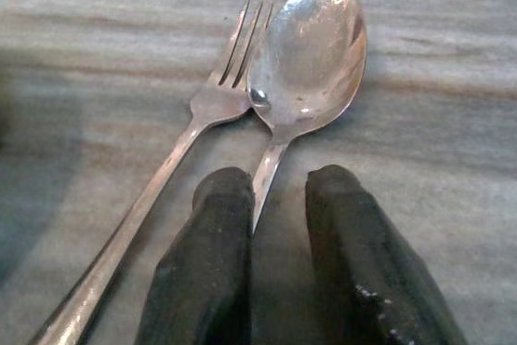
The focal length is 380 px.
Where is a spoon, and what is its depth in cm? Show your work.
Pixel: (308, 63)
Opposite edges: (247, 79), (331, 121)
Apparent span = √((331 - 247)² + (121 - 79)²) = 94 px
True span ≈ 3.2 cm
Depth = focal length × true span / apparent span = 380 × 3.2 / 94 = 12.9 cm
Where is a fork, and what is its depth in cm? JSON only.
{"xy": [221, 102], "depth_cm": 12.6}
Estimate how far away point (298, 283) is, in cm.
9.1
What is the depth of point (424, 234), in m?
0.096
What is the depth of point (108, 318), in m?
0.088
